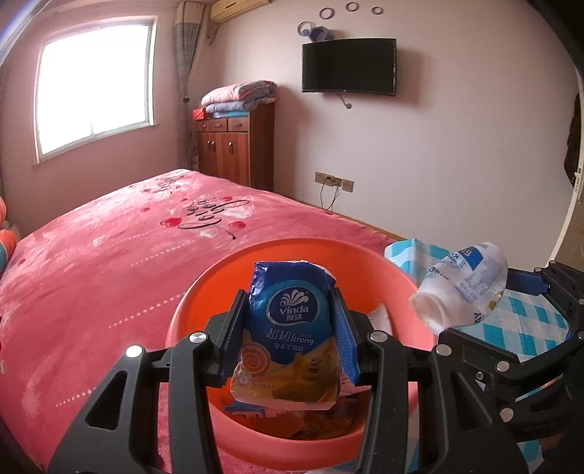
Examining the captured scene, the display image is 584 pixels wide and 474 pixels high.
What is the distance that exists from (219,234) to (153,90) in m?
2.26

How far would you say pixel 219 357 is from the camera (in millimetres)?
68

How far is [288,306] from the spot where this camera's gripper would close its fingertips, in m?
0.03

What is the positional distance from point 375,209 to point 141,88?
8.900 ft

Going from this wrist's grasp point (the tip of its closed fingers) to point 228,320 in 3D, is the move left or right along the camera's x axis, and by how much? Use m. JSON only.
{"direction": "left", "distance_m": 0.025}

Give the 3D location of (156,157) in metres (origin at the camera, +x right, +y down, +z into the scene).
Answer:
(-1.503, -0.918, 2.095)

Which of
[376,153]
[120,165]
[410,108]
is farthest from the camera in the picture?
[120,165]

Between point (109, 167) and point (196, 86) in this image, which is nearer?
point (109, 167)

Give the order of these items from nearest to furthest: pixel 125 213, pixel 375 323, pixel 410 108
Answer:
pixel 375 323, pixel 125 213, pixel 410 108

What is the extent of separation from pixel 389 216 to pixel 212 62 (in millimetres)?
2589

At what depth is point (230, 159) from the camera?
6.466 feet

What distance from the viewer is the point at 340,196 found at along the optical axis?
1.76 meters

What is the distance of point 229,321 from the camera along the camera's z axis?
86 mm

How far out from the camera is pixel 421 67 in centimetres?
91.8

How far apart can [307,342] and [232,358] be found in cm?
3.7

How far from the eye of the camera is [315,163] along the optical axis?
177.8 centimetres

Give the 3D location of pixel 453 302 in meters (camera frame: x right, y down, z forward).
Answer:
(0.103, 0.040, 0.108)

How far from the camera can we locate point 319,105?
4.978 ft

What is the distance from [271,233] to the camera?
2.326 ft

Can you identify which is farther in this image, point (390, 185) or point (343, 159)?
point (343, 159)

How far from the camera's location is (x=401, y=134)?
4.074 feet

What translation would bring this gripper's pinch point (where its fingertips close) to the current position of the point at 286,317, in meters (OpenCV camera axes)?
(-0.001, 0.002, -0.029)

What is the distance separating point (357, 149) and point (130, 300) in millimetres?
1607

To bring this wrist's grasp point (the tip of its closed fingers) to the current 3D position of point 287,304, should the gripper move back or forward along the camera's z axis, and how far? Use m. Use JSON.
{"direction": "back", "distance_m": 0.027}

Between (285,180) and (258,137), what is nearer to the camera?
(258,137)

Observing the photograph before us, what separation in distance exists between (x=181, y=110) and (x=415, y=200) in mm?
2509

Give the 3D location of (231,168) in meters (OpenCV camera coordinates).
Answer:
(-0.545, -0.668, 2.017)
